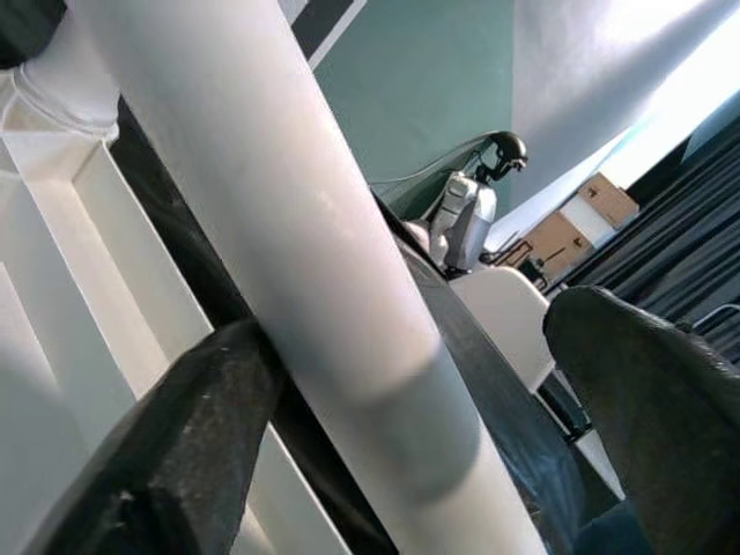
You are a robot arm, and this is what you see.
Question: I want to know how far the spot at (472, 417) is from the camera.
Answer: 9.8 cm

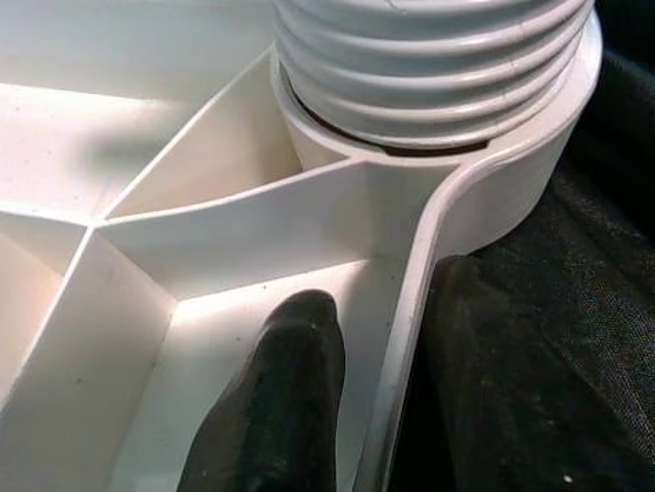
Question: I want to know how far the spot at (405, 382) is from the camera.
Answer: 8.0 cm

